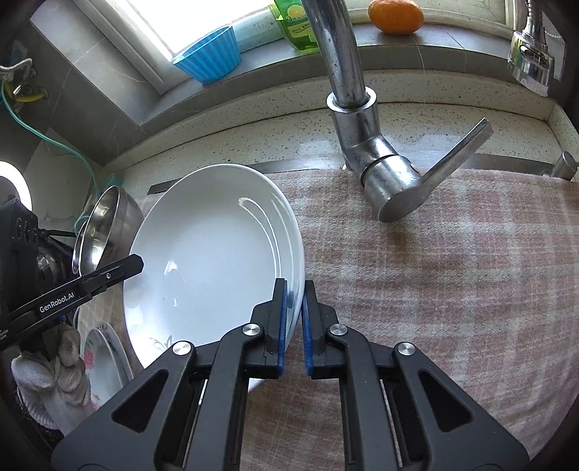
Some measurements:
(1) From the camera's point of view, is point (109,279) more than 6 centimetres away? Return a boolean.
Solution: True
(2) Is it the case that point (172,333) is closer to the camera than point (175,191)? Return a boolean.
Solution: True
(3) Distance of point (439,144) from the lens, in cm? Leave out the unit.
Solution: 20.1
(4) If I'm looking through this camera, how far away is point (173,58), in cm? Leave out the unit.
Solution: 32.9
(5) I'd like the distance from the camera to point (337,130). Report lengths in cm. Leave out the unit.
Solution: 16.2
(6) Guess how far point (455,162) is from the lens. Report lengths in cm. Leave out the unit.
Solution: 10.3
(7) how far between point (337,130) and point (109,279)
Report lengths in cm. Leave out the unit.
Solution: 22.3
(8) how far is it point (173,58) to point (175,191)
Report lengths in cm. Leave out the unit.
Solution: 39.0
